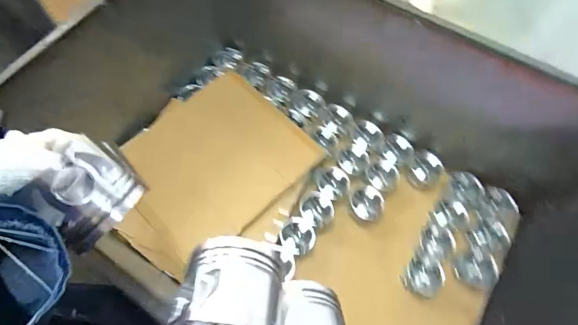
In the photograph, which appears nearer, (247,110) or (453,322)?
(453,322)

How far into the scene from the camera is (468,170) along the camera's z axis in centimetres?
101.8

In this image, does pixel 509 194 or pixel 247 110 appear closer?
pixel 509 194

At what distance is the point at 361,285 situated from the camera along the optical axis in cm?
102.7

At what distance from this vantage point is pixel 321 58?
3.667ft

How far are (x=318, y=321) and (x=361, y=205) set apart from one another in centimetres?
71.6

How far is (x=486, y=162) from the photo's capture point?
97.7 cm

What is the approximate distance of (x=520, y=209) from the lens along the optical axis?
0.97 meters

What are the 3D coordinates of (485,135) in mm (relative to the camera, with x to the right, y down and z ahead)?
(521, -70, 942)

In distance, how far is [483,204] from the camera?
1.01 m

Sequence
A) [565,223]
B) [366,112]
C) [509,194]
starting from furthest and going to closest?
[366,112]
[509,194]
[565,223]

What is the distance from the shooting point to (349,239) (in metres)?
1.05

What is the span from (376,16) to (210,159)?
71.2 centimetres

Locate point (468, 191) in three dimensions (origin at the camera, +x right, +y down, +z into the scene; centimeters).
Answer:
(51.8, 8.3, 102.6)

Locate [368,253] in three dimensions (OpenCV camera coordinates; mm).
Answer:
(231, 264, 1036)

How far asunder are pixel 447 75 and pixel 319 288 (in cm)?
78.6

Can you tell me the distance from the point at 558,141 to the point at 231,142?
91.6 cm

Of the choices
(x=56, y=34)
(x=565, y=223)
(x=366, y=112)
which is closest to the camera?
(x=56, y=34)

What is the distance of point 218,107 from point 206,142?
0.438ft

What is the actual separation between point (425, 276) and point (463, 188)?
11.38 inches

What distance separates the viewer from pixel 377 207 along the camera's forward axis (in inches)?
38.91

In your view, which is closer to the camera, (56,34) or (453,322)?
(56,34)

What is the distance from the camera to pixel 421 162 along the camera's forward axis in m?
1.06
